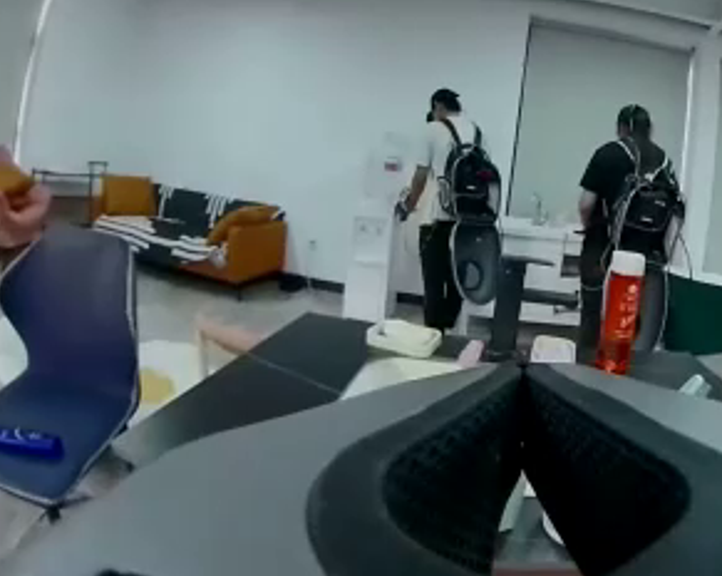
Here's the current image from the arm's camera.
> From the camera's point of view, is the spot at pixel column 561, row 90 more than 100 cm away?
Yes.
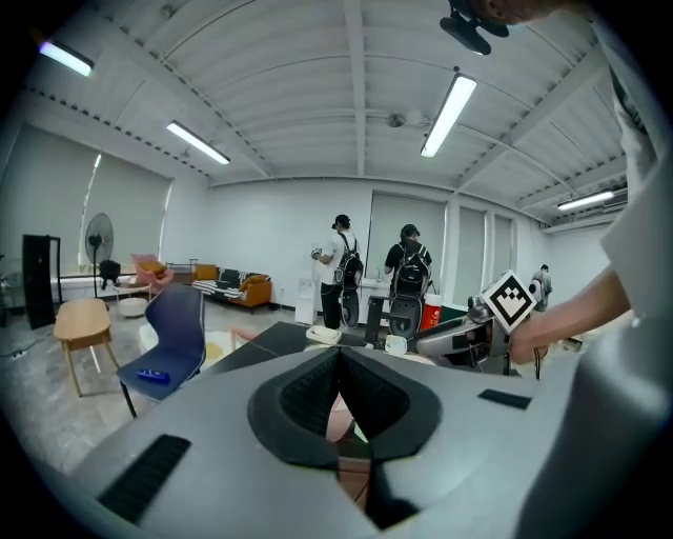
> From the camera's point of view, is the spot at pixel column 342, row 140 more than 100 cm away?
Yes.
